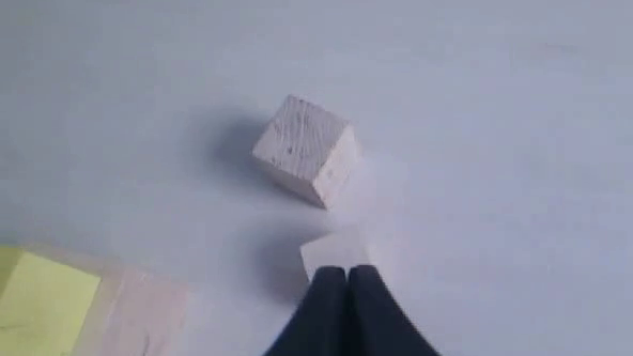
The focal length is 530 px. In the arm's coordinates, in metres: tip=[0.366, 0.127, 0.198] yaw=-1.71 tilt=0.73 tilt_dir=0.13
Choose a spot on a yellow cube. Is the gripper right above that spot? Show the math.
Yellow cube: at (46, 294)
Where the gripper would land: (416, 333)
Error right in the picture ≈ -0.174 m
Error up in the picture ≈ 0.014 m
Picture right, in the arm's axes = (cos(yaw), sin(yaw)) = (cos(-1.71), sin(-1.71)) = (-0.139, -0.990)
Picture up, in the arm's axes = (-sin(yaw), cos(yaw)) = (0.990, -0.139)
Move = error right × picture right + error up × picture up = -0.174 × (-0.139, -0.990) + 0.014 × (0.990, -0.139) = (0.038, 0.170) m
Goal = tip + move = (0.366, 0.127) + (0.038, 0.170) = (0.404, 0.297) m
Length of the move = √(0.038² + 0.170²) = 0.174 m
Lined up (within 0.02 m)? 0.174 ≥ 0.02, so no
